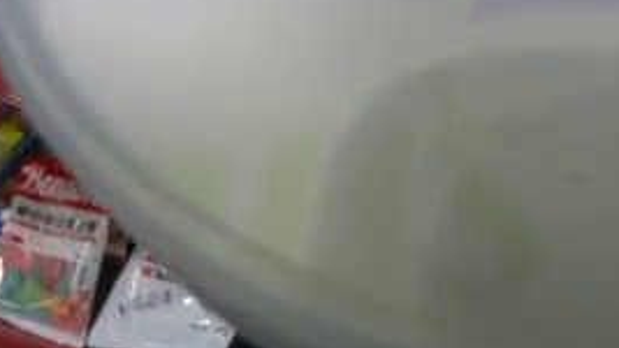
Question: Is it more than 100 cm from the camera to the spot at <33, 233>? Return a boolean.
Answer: false

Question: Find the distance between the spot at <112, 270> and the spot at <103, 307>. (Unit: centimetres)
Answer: Close to 3.4 cm.

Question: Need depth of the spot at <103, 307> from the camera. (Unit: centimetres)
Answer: About 72.5 cm from the camera.

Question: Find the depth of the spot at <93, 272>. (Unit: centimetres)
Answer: Roughly 72.5 cm.

